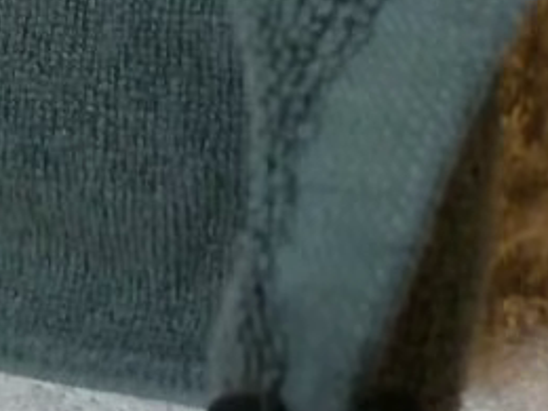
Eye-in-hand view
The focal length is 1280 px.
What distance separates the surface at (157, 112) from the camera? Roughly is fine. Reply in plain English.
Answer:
It's roughly 164 mm from the lens.
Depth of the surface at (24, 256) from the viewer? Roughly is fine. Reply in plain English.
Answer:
Around 177 mm.
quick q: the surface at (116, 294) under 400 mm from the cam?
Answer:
Yes
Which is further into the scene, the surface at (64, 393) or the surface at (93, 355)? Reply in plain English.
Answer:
That would be the surface at (64, 393).
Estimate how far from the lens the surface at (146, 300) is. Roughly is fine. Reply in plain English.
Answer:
I'd say 172 mm.
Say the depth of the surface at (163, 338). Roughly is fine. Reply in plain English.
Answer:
Roughly 173 mm.
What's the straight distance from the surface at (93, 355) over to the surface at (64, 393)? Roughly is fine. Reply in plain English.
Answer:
About 31 mm apart.
